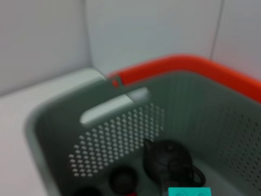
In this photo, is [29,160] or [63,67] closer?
[29,160]

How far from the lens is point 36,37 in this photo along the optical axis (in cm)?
61.3

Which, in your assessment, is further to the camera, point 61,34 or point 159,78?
point 61,34

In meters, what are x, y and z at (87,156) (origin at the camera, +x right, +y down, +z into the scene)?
(-0.067, 0.084, 0.365)

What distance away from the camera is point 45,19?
0.603 m

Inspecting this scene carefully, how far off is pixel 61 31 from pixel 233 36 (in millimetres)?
451

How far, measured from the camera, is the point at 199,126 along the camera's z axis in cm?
39.8

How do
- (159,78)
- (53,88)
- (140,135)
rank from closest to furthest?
(159,78) → (140,135) → (53,88)

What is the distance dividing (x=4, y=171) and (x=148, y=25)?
368 millimetres

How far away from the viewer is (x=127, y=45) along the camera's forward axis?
537 millimetres

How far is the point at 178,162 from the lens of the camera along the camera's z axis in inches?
14.71

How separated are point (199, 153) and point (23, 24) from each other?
48.1 centimetres

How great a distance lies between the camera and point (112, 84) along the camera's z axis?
1.078 feet

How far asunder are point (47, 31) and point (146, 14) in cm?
29.2

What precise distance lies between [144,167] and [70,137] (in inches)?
5.71

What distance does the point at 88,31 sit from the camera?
25.97 inches

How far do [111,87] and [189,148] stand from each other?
0.197 metres

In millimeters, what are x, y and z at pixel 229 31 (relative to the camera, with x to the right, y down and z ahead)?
(129, -90, 334)

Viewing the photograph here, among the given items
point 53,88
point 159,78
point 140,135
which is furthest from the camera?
point 53,88

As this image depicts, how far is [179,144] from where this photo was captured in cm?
40.3

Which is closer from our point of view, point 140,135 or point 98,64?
point 140,135

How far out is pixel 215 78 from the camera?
13.42 inches

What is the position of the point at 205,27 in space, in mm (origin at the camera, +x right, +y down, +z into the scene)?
(105, -104, 361)
